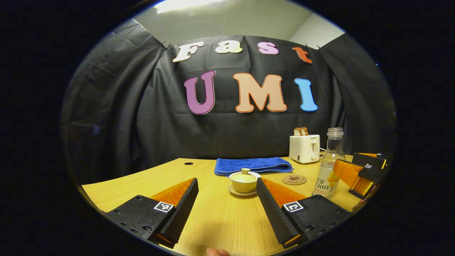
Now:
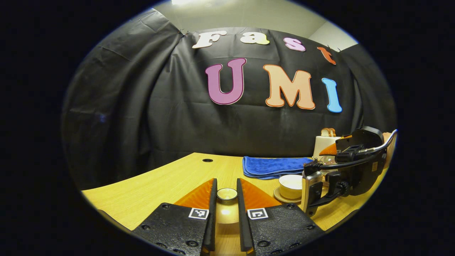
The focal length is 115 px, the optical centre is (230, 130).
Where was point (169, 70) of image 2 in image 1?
[152, 84]
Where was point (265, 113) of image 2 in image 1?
[237, 119]
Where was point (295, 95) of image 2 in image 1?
[265, 99]
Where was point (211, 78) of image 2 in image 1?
[189, 90]
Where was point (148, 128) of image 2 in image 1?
[137, 138]
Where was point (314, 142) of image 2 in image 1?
[288, 141]
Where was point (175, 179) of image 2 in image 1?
[158, 176]
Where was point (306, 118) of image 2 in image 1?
[278, 120]
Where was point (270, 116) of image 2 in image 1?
[242, 121]
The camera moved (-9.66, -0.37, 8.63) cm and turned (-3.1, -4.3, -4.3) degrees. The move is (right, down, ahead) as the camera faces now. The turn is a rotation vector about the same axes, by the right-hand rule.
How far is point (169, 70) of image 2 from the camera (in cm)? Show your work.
In image 1: (152, 84)
Lens distortion: too large to triangulate
Estimated depth ≈ 57.5 cm
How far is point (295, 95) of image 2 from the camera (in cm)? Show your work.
In image 1: (265, 99)
Lens distortion: too large to triangulate
Estimated depth ≈ 60.4 cm
